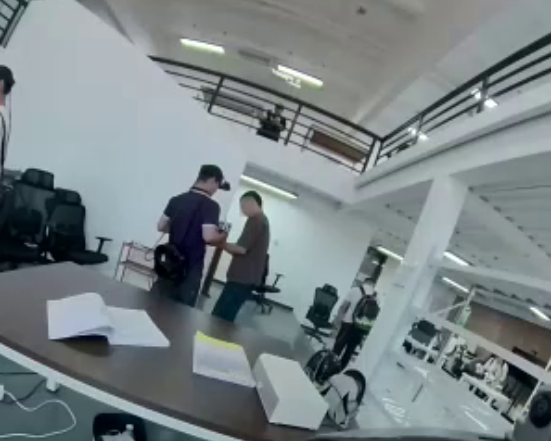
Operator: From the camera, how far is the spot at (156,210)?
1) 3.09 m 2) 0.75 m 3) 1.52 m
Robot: 1)
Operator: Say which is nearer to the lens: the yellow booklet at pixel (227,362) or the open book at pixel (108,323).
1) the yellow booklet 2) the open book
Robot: 2)
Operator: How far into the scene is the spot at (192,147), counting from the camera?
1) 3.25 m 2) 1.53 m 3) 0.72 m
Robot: 1)
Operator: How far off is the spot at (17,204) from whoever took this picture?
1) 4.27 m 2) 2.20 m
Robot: 2)
